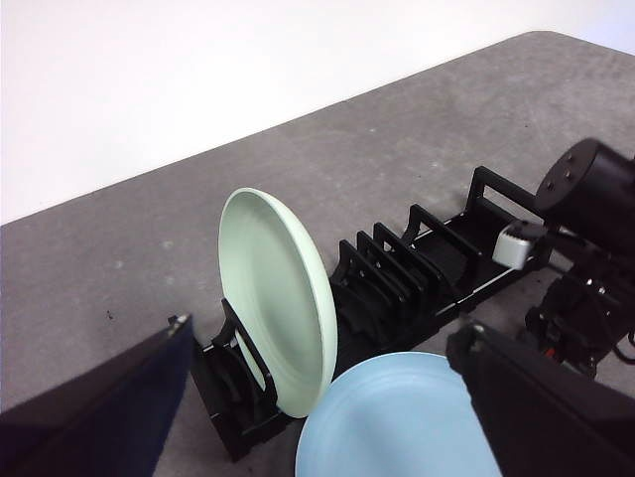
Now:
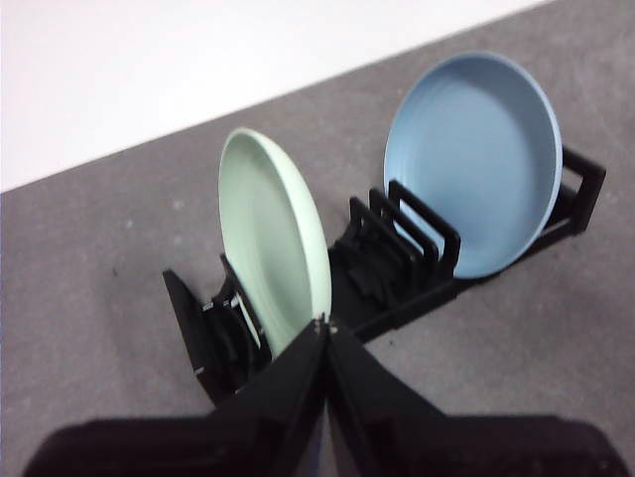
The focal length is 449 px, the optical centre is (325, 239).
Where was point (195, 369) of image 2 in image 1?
[211, 414]
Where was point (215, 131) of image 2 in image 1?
[199, 168]
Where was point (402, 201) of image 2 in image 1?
[386, 242]
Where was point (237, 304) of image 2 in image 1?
[236, 344]
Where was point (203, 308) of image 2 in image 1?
[204, 350]
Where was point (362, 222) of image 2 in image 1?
[351, 262]
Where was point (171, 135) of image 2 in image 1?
[153, 172]
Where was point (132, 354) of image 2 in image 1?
hidden
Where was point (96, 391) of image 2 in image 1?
hidden
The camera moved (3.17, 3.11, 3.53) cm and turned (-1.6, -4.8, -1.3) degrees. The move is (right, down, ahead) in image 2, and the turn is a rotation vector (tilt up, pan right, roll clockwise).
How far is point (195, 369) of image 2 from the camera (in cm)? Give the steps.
In image 1: (211, 414)
Lens distortion: small
Without the rotation = (211, 414) rotated by (1.6, 4.8, 1.3) degrees = (248, 395)
Shift in x = 248 − 195 = 53 px
Pixels from centre = 248 − 325 = -77 px
Depth = (focal length × move right − pixels from centre × move ahead) / shift = (449 × 3.17 − (-77) × 3.53) / 53 = (1423.33 − (-271.81)) / 53 = 1695.14 / 53 = 32.0 cm
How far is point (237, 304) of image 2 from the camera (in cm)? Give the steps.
In image 1: (236, 344)
Lens distortion: small
Without the rotation = (236, 344) rotated by (1.6, 4.8, 1.3) degrees = (273, 328)
Shift in x = 273 − 237 = 36 px
Pixels from centre = 273 − 325 = -52 px
Depth = (focal length × move right − pixels from centre × move ahead) / shift = (449 × 3.17 − (-52) × 3.53) / 36 = (1423.33 − (-183.56)) / 36 = 1606.89 / 36 = 44.6 cm
